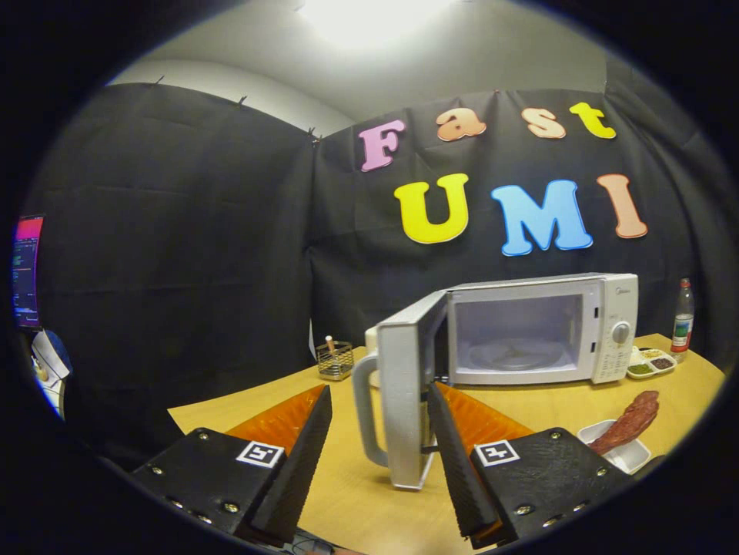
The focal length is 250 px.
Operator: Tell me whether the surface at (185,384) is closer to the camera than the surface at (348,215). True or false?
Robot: true
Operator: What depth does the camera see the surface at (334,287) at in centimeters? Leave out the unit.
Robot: 110.1
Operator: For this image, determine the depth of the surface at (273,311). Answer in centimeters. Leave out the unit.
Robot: 100.5
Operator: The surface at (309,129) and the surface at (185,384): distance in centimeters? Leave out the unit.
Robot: 169.4
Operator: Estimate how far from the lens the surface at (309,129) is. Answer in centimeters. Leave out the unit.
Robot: 132.7
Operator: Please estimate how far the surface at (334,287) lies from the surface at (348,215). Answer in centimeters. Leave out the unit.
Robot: 37.8
